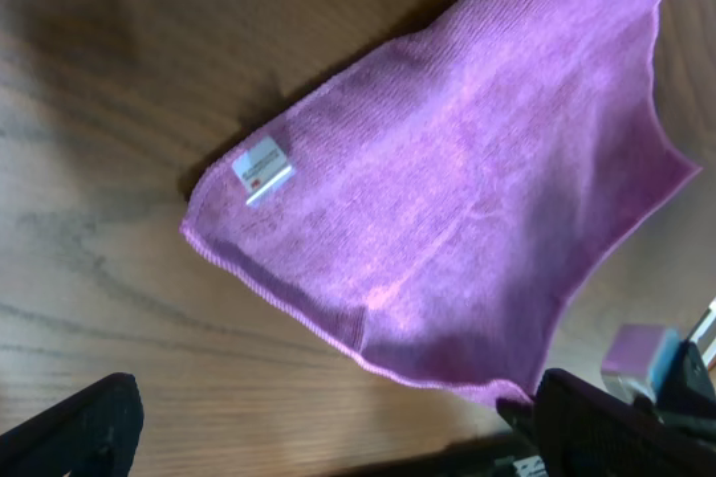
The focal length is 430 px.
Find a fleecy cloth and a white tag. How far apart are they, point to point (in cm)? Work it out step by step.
Fleecy cloth: pixel (483, 157), depth ≈ 24.5 cm
White tag: pixel (263, 170), depth ≈ 18.3 cm
Offset across the image ≈ 11.7 cm
Depth offset = 24.5 - 18.3 = 6.2 cm
Total distance = sqrt(offset across the image^2 + depth offset^2) = sqrt(11.7^2 + 6.2^2) = 13.2 cm
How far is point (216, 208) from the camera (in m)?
0.18
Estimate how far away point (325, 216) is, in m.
0.21
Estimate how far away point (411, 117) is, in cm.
20.0
